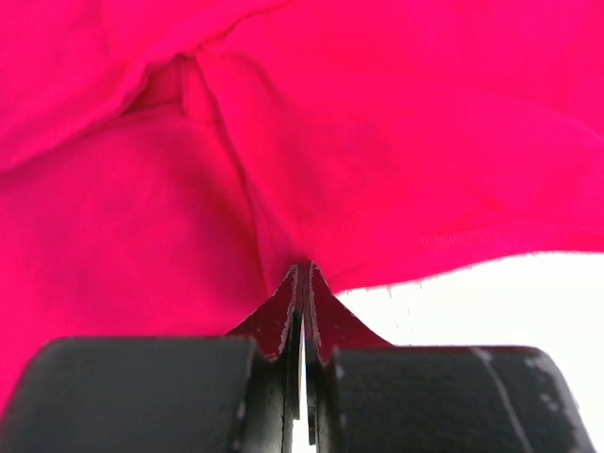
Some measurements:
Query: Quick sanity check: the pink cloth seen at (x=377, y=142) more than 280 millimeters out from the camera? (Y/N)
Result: N
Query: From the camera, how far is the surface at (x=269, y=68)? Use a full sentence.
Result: The distance from the camera to the surface at (x=269, y=68) is 131 millimeters.
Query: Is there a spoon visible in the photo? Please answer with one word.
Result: No
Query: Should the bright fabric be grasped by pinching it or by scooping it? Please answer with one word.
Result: Pinching
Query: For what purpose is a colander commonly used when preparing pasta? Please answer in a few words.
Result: Draining the cooking water
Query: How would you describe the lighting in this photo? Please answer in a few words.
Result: Very bright and overexposed
